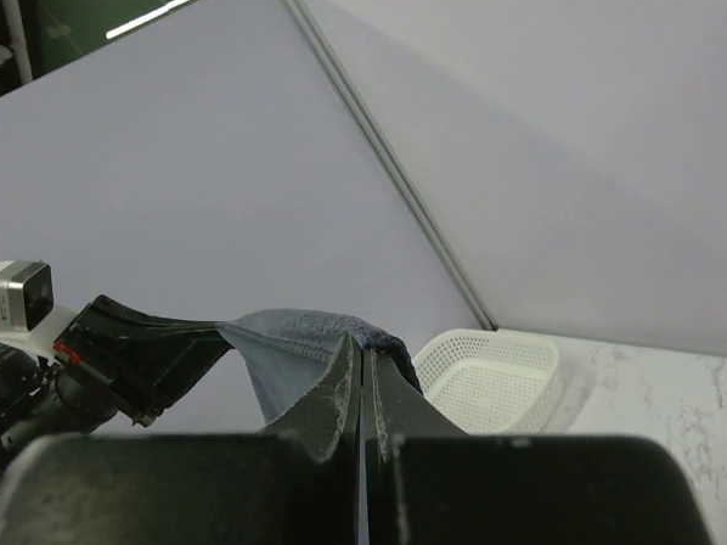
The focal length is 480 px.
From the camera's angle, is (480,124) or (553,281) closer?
(480,124)

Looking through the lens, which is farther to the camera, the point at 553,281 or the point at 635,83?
the point at 553,281

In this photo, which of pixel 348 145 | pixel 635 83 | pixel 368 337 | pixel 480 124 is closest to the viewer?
pixel 368 337

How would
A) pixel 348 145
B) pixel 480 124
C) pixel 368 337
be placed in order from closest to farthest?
1. pixel 368 337
2. pixel 480 124
3. pixel 348 145

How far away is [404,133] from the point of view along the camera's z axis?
979 mm

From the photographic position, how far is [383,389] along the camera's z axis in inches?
3.90

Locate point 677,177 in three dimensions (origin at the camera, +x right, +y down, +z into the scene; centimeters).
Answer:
(42.9, -13.0, 63.9)

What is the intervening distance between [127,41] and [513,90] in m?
0.655

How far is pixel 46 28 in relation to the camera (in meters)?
3.475

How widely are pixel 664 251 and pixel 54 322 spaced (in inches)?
31.22

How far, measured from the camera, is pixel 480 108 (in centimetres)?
80.5

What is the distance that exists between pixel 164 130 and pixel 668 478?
932mm

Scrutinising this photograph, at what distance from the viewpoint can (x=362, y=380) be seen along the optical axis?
10.6 cm

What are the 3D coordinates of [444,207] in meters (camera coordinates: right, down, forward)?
(0.177, -0.142, 1.039)

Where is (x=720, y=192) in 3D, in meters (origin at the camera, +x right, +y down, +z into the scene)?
(0.468, -0.105, 0.612)

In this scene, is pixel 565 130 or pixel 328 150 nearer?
pixel 565 130

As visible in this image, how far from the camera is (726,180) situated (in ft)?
1.963

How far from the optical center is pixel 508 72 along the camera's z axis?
2.373ft

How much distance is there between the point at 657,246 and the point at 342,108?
25.63 inches

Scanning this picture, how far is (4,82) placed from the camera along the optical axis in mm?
3468

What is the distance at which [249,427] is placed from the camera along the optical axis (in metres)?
0.906

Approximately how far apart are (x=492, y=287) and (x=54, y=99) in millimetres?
919

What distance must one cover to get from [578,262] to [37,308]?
0.817 metres
